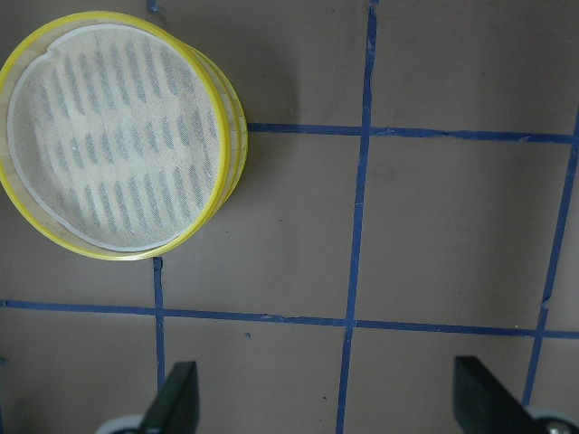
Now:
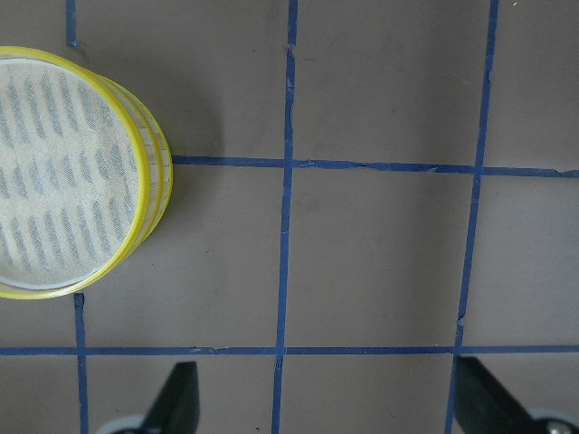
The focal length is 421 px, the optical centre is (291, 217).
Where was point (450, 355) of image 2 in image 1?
[531, 339]
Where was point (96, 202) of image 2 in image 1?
[177, 169]
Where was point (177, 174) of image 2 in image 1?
[252, 142]
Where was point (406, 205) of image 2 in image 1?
[492, 177]
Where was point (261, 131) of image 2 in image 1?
[338, 97]
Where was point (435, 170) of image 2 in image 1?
[527, 139]
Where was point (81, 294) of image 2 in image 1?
[160, 258]
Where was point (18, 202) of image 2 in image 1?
[105, 167]
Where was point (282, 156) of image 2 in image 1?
[360, 124]
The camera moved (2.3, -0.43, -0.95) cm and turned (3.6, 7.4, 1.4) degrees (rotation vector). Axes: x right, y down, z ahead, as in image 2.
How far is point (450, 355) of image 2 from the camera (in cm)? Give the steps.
In image 1: (531, 339)
Lens distortion: small
With the camera's turn undone = (531, 339) rotated by (-3.6, -7.4, -1.4) degrees = (470, 355)
Shift in x = 470 - 450 = 20 px
Pixels from centre = 470 - 291 = 179 px
Depth = (focal length · move right - pixels from centre · move ahead) / shift = (421 · 2.3 - 179 · (-0.95)) / 20 = (968.3 - (-170.05)) / 20 = 1138.35 / 20 = 56.9 cm
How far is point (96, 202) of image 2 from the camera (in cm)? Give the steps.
In image 1: (177, 169)
Lens distortion: small
With the camera's turn undone = (177, 169) rotated by (-3.6, -7.4, -1.4) degrees = (116, 198)
Shift in x = 116 - 96 = 20 px
Pixels from centre = 116 - 291 = -175 px
Depth = (focal length · move right - pixels from centre · move ahead) / shift = (421 · 2.3 - (-175) · (-0.95)) / 20 = (968.3 - 166.25) / 20 = 802.05 / 20 = 40.1 cm
